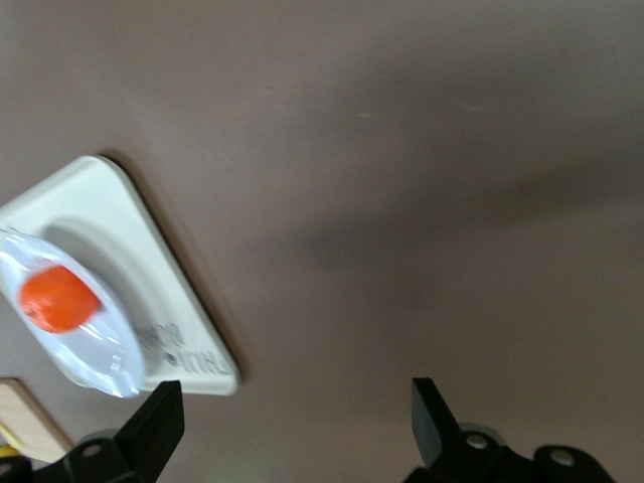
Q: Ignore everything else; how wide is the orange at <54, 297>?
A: Around 0.070 m, I'd say.
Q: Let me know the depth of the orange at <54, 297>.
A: It's about 0.408 m away.
